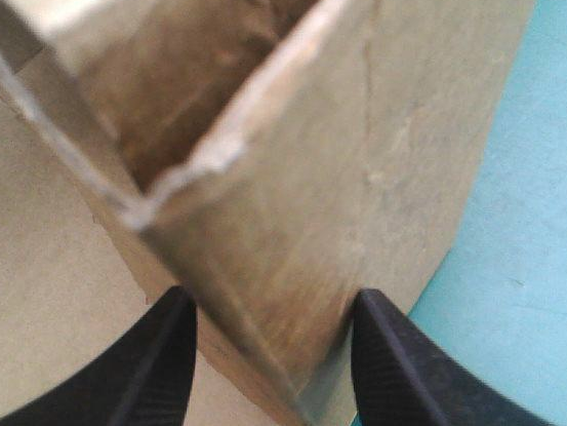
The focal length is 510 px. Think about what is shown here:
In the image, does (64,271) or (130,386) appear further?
(64,271)

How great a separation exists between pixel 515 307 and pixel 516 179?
5.6 centimetres

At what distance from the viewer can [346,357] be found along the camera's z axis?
0.142 metres

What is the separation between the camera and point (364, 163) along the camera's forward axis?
0.092 m

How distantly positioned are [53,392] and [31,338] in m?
0.209

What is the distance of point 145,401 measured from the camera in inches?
3.05

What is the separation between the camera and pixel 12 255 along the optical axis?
276 millimetres

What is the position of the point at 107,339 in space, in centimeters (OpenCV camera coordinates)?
(-8.6, 6.1, 24.8)

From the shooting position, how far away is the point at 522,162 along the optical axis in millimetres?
229

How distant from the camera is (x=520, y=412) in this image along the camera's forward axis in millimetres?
75

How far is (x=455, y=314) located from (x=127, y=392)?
170 mm

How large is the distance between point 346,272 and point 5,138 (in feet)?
0.886

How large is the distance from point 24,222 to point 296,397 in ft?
0.718

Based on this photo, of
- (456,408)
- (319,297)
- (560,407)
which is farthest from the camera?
(560,407)

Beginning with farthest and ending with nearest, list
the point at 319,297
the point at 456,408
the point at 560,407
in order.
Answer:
the point at 560,407 > the point at 319,297 > the point at 456,408

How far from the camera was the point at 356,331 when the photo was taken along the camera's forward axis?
0.115 m

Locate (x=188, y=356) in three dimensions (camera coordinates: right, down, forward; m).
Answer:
(-0.020, 0.031, 0.110)

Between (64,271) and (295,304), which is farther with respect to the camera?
(64,271)

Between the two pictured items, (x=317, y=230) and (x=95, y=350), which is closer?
(x=317, y=230)

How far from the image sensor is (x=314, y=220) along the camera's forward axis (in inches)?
3.37

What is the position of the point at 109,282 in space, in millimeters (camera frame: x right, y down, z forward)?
(-88, 35, 257)

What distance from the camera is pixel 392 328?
0.099 m
